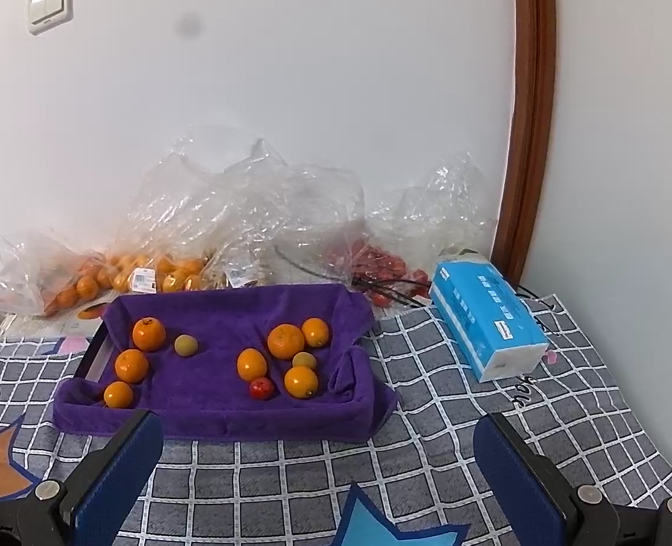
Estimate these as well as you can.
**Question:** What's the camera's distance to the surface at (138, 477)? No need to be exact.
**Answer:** Its depth is about 8 cm.

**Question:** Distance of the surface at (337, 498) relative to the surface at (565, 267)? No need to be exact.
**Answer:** About 52 cm apart.

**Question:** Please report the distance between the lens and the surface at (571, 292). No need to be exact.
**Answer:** I'd say 53 cm.

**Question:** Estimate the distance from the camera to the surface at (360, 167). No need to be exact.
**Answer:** Maybe 59 cm.

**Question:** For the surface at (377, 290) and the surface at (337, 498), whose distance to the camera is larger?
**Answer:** The farther one is the surface at (377, 290).

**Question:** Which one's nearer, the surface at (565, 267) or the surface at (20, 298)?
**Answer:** The surface at (20, 298), by the look of it.

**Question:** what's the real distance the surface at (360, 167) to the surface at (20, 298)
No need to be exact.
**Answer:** It's about 60 cm.

